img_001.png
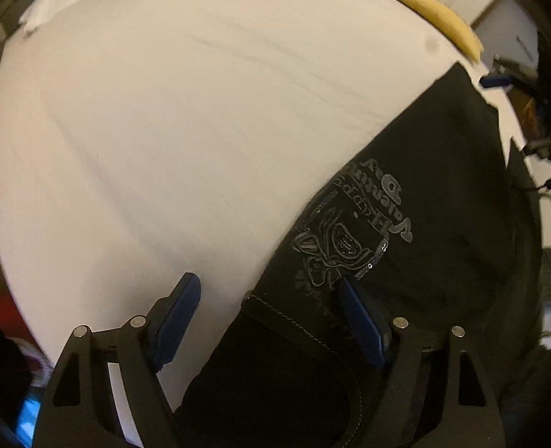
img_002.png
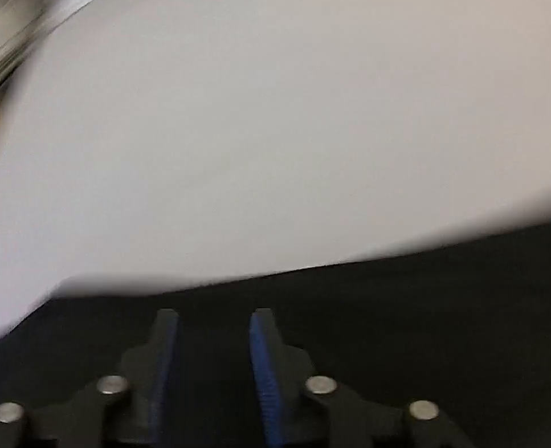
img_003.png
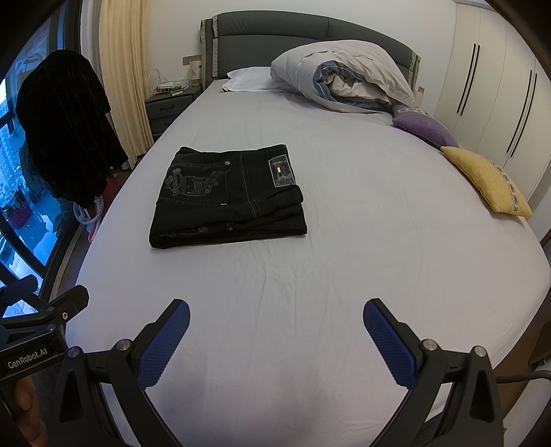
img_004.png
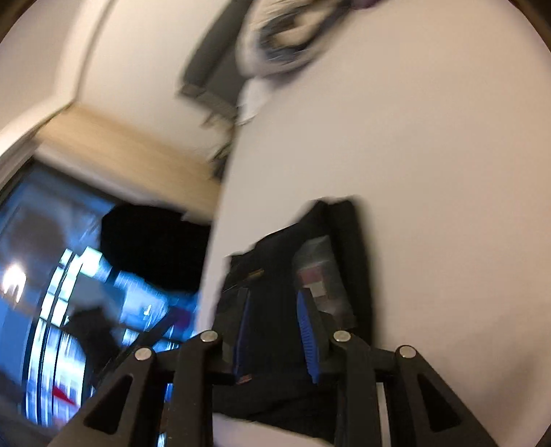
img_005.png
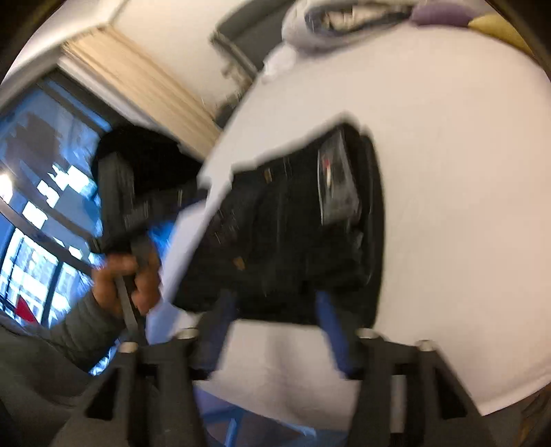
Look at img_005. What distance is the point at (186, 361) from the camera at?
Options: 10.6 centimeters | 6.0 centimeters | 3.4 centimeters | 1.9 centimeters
6.0 centimeters
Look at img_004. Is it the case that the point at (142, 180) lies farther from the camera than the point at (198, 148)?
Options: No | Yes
No
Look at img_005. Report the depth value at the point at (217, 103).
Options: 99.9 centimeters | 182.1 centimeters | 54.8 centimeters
182.1 centimeters
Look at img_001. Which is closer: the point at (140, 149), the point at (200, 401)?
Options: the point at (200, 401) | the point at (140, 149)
the point at (200, 401)
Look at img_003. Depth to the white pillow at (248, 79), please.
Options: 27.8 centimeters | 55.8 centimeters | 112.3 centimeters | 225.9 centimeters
112.3 centimeters
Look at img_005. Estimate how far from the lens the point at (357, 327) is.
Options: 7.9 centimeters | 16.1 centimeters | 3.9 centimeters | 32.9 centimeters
7.9 centimeters
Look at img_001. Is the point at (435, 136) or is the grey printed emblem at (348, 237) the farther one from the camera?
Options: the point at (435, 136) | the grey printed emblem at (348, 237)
the point at (435, 136)
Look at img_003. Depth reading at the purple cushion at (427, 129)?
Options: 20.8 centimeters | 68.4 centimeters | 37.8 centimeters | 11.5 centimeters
68.4 centimeters
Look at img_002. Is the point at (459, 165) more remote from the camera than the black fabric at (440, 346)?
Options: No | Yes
Yes
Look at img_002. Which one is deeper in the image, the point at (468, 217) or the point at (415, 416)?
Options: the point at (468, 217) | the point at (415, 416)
the point at (468, 217)
